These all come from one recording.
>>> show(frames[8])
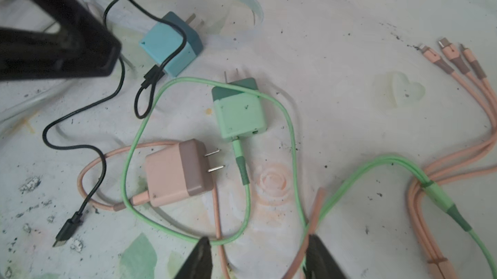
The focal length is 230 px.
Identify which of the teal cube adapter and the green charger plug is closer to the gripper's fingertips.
The green charger plug.
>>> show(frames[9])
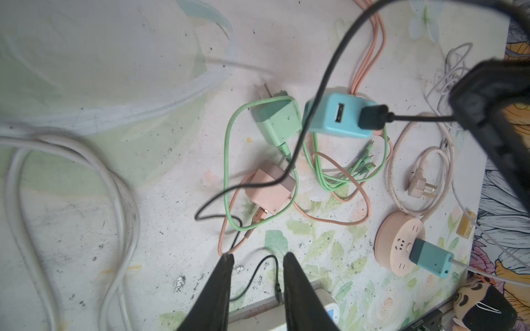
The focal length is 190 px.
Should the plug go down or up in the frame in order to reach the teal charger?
Up.
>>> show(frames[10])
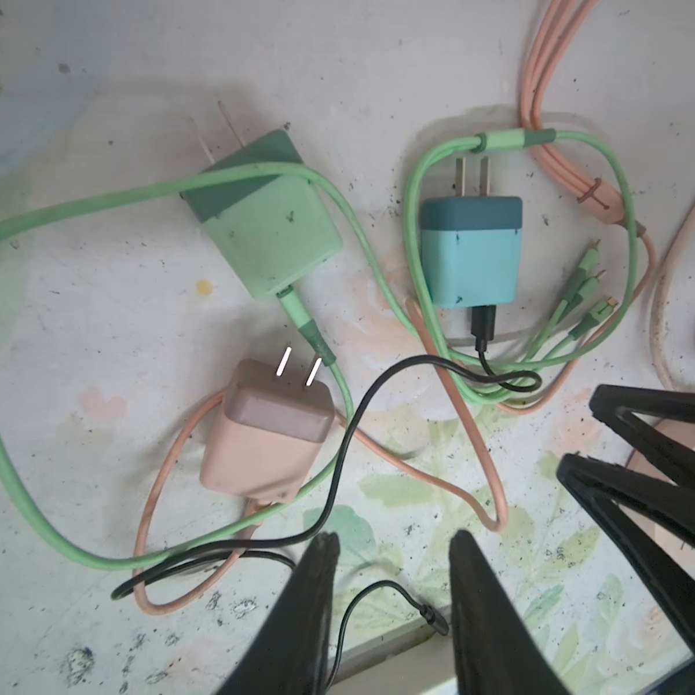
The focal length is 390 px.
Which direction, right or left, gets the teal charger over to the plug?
Left.
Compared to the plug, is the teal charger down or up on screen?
Up.
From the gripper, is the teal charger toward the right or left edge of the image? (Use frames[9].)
Right.
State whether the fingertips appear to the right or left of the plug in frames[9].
Left.
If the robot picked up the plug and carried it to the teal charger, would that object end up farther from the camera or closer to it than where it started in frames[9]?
Closer.
